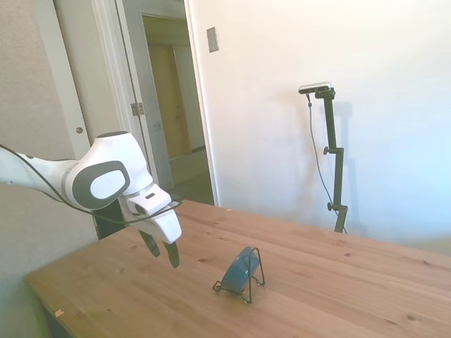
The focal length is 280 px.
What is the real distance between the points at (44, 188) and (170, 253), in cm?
30.0
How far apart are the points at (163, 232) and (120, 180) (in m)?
0.14
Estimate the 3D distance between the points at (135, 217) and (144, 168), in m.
0.15
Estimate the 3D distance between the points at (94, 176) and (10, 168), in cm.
15.0
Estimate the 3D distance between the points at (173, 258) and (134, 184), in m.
0.21
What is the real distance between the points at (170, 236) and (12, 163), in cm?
32.5
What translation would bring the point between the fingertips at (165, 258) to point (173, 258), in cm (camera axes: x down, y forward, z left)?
-1.7, -4.7, -2.9
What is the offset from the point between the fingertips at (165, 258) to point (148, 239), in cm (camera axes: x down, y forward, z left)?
-5.0, 0.4, 4.7
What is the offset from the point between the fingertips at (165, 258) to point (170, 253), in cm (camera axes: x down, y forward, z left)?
-3.3, -6.0, -2.3
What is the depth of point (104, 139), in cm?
55.6
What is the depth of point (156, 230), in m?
0.62
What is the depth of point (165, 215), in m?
0.59
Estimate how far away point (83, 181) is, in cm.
50.2
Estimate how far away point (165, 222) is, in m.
0.59
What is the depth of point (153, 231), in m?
0.64
